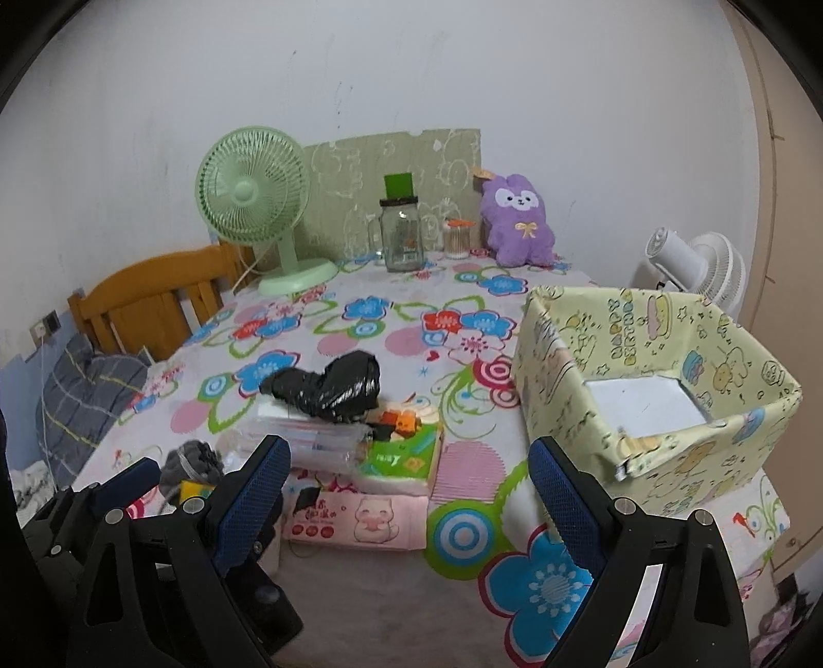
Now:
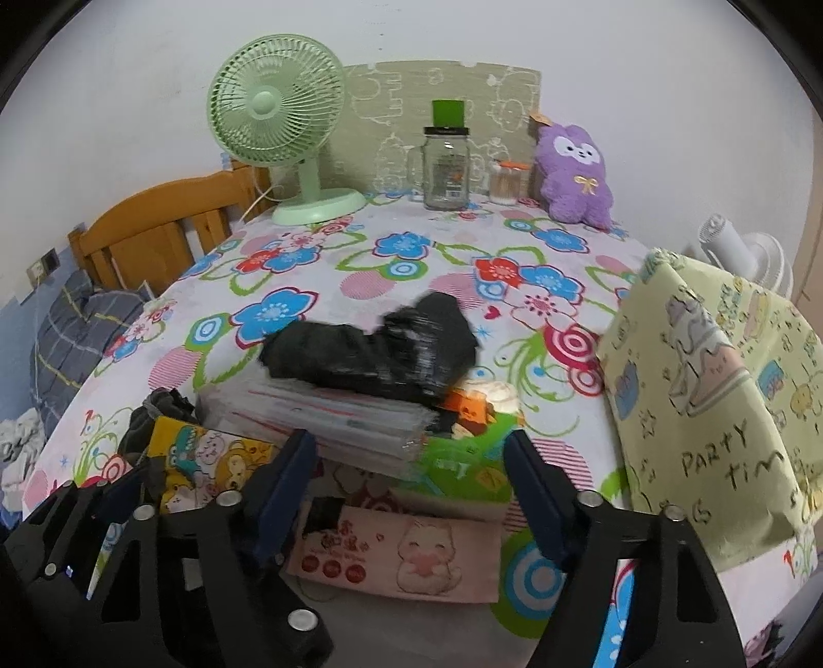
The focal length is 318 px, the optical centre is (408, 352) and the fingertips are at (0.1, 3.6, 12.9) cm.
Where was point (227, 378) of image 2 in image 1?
[235, 421]
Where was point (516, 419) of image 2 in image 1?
[436, 427]
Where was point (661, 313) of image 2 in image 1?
[532, 335]
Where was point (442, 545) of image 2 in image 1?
[385, 511]
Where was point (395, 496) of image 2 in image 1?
[355, 484]
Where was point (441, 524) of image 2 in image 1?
[384, 498]
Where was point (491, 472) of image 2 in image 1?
[414, 460]
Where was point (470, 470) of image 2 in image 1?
[401, 459]
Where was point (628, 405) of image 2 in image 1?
[528, 409]
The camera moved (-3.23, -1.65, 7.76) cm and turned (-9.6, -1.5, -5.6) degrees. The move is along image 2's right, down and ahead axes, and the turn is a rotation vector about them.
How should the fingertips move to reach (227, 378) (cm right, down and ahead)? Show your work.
Same point in image 1: (235, 421)
Lens distortion: too large to triangulate
Estimated depth ≈ 20.9 cm
Right of the camera ≈ -13.6 cm
Down from the camera ≈ 2.0 cm
Offset = (right, down, depth) - fingertips = (-13.6, 2.0, 20.9) - (0.1, 3.6, 12.9) = (-13.7, -1.6, 8.0) cm
If I closed now, would that point be between the fingertips? no
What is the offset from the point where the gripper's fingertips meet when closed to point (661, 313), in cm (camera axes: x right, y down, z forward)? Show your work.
Same point in image 1: (532, 335)
Lens distortion: too large to triangulate
Estimated depth ≈ 11.7 cm
Right of the camera ≈ 12.3 cm
Down from the camera ≈ -1.9 cm
Offset = (right, down, depth) - fingertips = (12.3, -1.9, 11.7) - (0.1, 3.6, 12.9) = (12.2, -5.5, -1.2) cm
If I closed now, would that point be between the fingertips? no
